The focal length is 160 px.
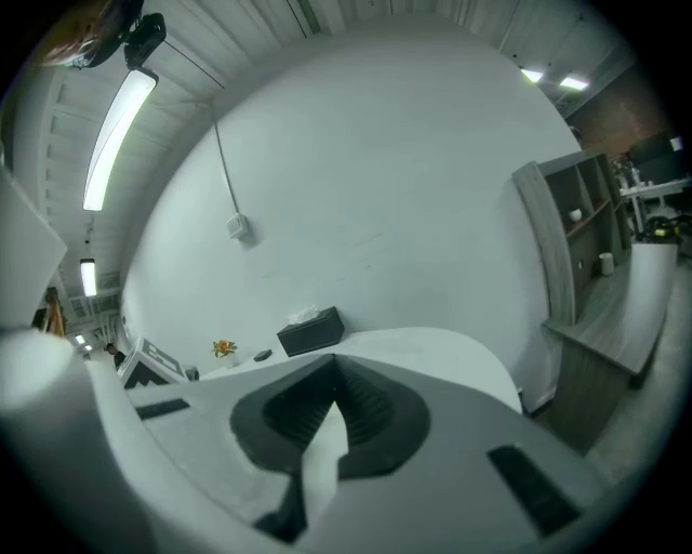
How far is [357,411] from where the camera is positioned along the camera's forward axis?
0.077 meters

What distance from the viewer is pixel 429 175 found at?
1.544ft

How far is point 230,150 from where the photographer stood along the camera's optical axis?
24.92 inches

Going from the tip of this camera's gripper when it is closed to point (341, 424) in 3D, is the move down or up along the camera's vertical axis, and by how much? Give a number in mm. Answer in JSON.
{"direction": "down", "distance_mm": 161}

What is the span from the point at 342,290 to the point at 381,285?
0.138m

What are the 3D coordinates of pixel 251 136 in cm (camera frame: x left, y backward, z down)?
(43.6, -60.0, -68.6)

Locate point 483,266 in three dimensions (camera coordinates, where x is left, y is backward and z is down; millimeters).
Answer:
(-497, -459, -33)

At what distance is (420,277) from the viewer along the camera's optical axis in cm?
51.5

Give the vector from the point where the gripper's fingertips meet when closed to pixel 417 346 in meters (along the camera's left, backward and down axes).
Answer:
(-0.164, -0.190, 0.089)

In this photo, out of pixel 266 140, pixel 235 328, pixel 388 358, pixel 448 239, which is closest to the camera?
pixel 388 358

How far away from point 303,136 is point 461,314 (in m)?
0.919

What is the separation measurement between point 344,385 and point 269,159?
0.821 meters

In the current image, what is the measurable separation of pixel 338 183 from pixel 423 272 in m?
0.427

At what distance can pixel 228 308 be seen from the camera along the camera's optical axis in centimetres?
71.3

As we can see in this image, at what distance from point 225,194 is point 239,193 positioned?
10.2cm

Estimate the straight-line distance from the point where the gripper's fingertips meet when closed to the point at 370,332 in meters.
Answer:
0.393

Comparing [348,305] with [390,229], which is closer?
[390,229]

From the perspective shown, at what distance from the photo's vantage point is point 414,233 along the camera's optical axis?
19.87 inches

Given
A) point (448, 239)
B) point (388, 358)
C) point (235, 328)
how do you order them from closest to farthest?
point (388, 358) < point (448, 239) < point (235, 328)

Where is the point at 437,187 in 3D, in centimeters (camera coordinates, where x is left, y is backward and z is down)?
(-33.1, -47.0, -30.2)

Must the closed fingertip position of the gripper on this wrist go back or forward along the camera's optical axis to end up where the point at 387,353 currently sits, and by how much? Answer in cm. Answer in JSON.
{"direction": "forward", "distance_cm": 22.1}

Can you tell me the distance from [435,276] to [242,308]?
2.652 ft

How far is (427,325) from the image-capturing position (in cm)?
52.0

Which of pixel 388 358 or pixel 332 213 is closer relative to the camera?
pixel 388 358

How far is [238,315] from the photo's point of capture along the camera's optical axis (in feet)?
2.303

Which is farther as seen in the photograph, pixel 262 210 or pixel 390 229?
pixel 262 210

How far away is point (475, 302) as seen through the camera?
0.475 m
